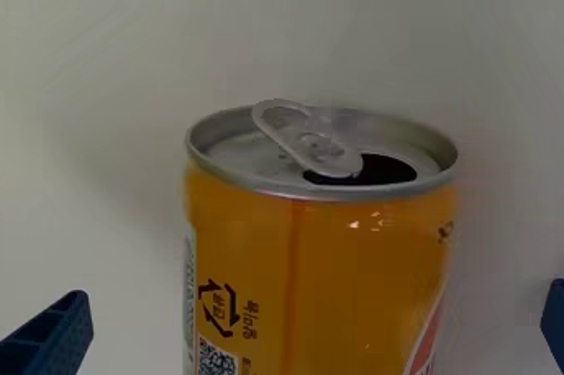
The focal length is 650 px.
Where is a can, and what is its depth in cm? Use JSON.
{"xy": [320, 362], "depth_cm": 10.6}
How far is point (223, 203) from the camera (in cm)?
10.4
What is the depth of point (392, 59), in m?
0.142
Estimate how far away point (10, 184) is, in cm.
20.2
